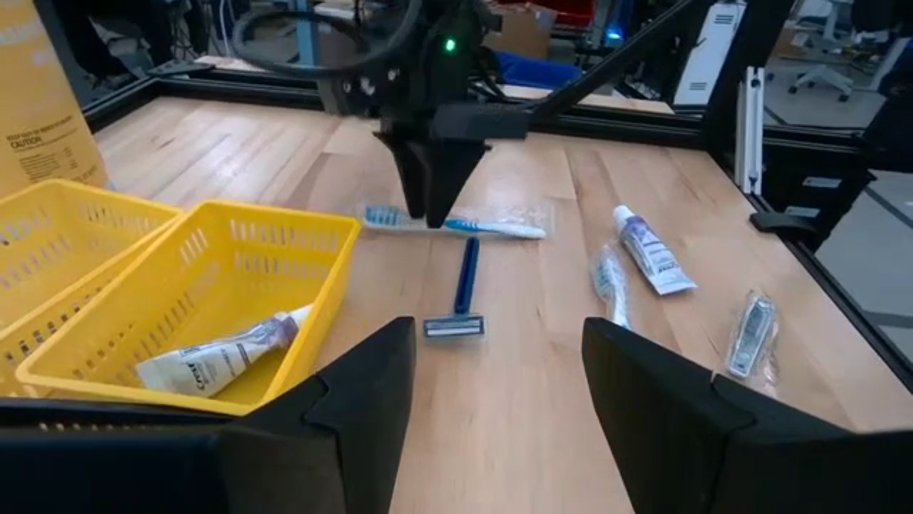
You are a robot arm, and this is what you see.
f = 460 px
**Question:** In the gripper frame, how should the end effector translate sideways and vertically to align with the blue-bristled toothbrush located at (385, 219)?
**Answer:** 7.8 cm to the left / 5.0 cm down

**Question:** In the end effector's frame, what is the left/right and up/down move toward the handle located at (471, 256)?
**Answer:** 0.2 cm to the left / 6.7 cm down

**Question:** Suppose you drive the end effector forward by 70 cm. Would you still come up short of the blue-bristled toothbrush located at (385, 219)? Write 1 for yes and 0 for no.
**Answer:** 0

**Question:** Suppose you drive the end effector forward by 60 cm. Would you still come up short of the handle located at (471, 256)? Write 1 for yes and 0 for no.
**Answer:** 0

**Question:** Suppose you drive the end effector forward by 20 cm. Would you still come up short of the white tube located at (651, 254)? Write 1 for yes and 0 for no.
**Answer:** 1

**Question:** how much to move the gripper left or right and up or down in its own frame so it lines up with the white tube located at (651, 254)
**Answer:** 14.5 cm to the right / 6.8 cm down

